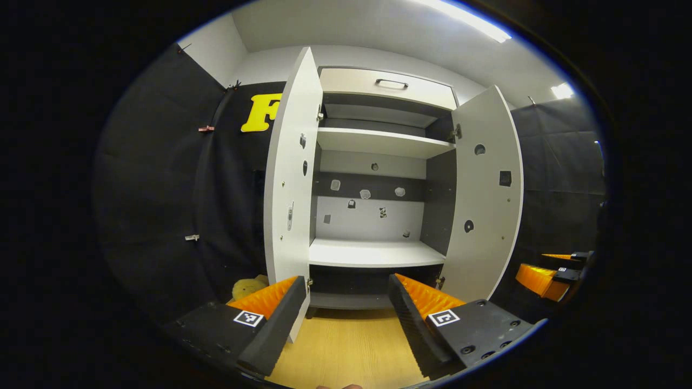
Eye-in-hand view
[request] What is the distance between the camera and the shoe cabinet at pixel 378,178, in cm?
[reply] around 78.0 centimeters
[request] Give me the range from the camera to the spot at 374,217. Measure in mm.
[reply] around 785 millimeters
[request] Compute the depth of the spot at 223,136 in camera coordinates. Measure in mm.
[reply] around 787 millimeters
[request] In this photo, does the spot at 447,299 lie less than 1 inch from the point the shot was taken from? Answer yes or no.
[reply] no
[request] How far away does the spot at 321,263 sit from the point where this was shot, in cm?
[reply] around 49.5 centimeters
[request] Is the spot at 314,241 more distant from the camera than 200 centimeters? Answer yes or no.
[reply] no
